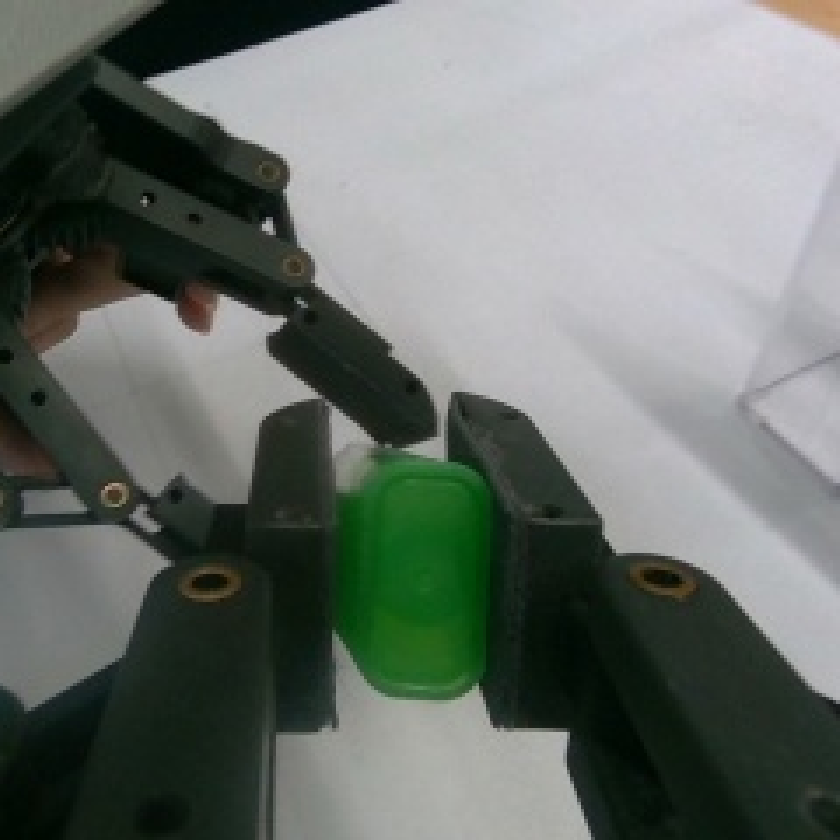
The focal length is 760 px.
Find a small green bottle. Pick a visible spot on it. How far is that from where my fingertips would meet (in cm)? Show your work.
Where the fingertips would meet: at (380, 463), depth ≈ 11.2 cm
Small green bottle: at (418, 502), depth ≈ 8.5 cm
Forward = object depth − fingertip depth = 8.5 − 11.2 = -2.7 cm
Right of the fingertips ≈ 0.2 cm
Down from the fingertips ≈ 0.3 cm
Distance = √(forward² + right² + down²) = √((-2.7)² + 0.2² + 0.3²) = 2.7 cm
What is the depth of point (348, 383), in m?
0.17
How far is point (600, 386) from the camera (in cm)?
26.0
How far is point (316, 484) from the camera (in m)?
0.09
